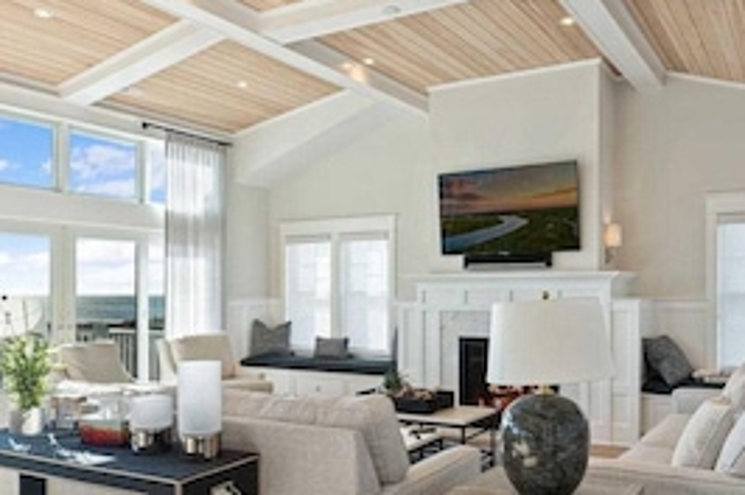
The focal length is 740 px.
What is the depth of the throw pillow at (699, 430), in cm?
306.8
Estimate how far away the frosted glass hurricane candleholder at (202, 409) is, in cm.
250.6
